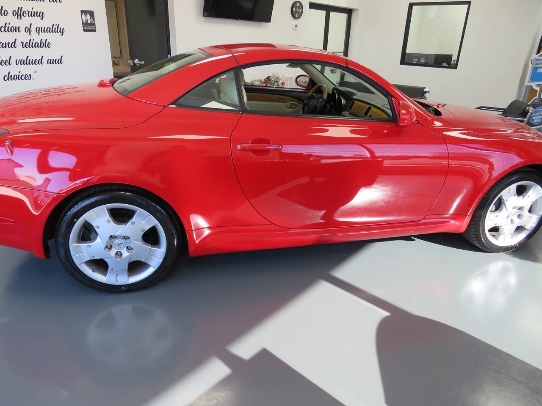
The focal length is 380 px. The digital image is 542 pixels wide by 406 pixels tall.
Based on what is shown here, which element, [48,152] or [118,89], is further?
[118,89]

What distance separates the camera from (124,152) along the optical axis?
1.80 metres

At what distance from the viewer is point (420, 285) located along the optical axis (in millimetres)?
2314

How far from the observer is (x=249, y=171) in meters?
1.98

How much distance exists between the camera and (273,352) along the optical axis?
177 cm

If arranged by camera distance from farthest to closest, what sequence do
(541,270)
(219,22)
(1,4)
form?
(219,22) → (1,4) → (541,270)

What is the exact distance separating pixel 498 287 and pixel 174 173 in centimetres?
203

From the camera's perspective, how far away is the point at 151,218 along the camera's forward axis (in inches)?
76.7

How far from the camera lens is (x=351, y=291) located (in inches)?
87.5

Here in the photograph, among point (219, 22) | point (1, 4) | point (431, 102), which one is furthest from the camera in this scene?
point (219, 22)

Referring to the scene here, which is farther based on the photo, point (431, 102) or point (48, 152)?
point (431, 102)

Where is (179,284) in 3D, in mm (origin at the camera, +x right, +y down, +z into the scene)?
(-529, 473, 2213)

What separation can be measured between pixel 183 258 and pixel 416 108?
68.0 inches

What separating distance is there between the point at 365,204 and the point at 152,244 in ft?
4.15

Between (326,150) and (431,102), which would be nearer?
(326,150)

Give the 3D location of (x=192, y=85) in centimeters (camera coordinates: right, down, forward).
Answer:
(-41, -61, 198)

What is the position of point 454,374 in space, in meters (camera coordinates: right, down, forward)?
(0.82, 0.77, 1.72)

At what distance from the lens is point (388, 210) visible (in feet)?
7.62

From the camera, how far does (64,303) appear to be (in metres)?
2.01

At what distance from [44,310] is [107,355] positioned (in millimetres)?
514

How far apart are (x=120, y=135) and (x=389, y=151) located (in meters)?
1.43

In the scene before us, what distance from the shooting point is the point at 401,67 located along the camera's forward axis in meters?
8.52

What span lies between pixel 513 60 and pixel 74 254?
7.87 m
